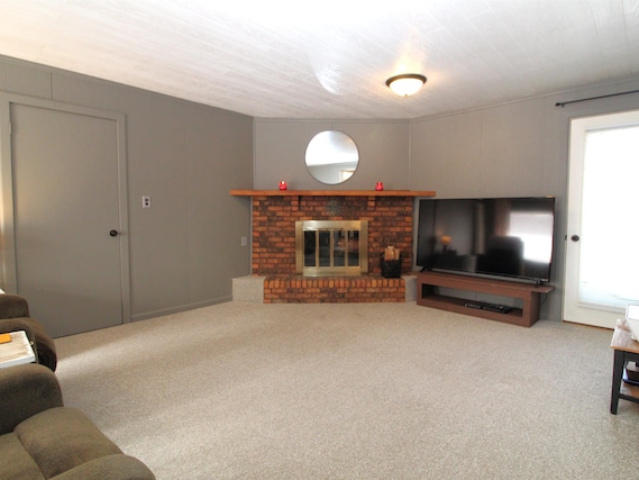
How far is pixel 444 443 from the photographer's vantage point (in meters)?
1.84

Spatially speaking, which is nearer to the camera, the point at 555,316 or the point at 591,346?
the point at 591,346

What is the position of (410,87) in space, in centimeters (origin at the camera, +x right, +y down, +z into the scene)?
(86, -144, 340)

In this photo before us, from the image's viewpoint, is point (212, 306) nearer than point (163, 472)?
No

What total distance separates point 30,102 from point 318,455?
11.8 ft

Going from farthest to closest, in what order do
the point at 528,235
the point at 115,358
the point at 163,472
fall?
the point at 528,235
the point at 115,358
the point at 163,472

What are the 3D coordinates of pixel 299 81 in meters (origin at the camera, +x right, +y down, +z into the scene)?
(-0.20, -1.55, 3.54)

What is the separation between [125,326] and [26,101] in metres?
2.22

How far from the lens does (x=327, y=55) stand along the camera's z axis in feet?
9.72

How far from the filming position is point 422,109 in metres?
4.58

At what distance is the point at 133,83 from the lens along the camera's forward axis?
3.64m

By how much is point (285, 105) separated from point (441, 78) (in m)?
1.79

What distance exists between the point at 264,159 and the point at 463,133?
8.55 ft

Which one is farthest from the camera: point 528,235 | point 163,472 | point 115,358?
point 528,235

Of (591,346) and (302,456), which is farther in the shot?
(591,346)

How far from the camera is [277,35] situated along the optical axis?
103 inches

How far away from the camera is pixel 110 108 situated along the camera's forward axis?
11.8ft

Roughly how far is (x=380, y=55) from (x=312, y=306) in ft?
9.31

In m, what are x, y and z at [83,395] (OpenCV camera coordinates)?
(-1.51, 0.99, 2.31)

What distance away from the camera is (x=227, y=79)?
350 centimetres

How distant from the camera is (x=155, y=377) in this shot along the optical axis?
2.57m

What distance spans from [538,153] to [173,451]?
14.1ft

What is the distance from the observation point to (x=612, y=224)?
3.52 meters
